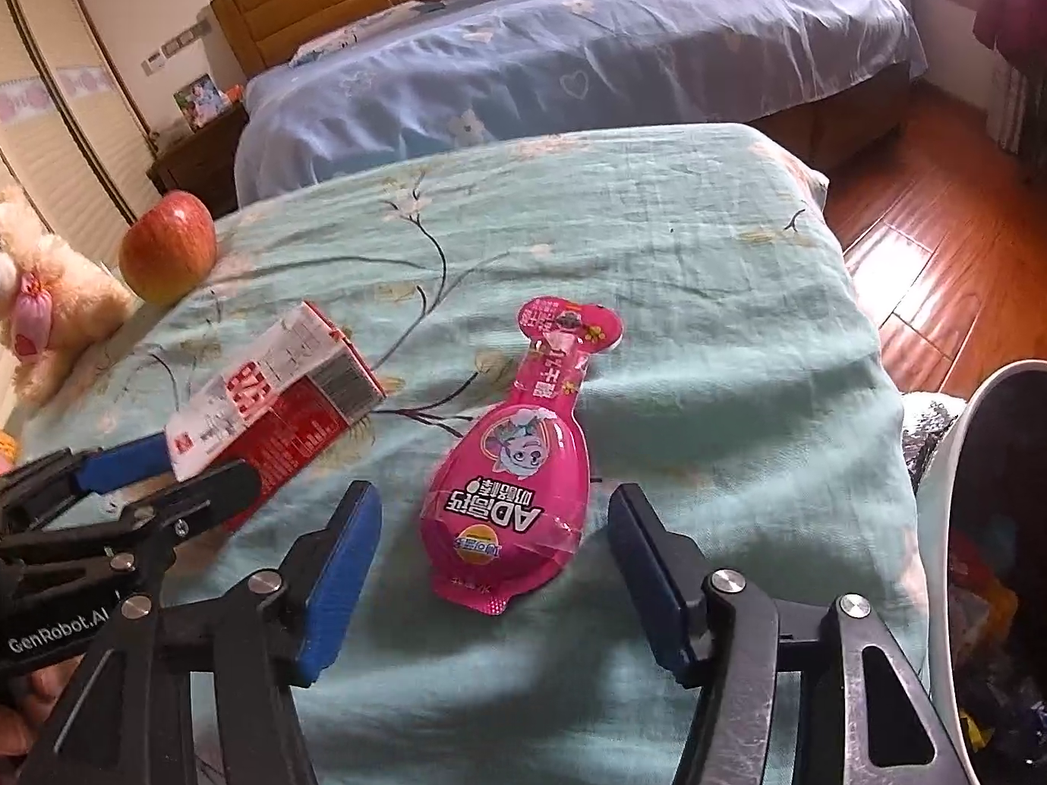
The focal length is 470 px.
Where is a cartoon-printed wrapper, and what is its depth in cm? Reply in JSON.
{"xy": [503, 511], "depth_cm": 11.2}
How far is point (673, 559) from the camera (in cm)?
8.1
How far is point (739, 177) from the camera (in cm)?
20.1
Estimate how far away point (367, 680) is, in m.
0.105
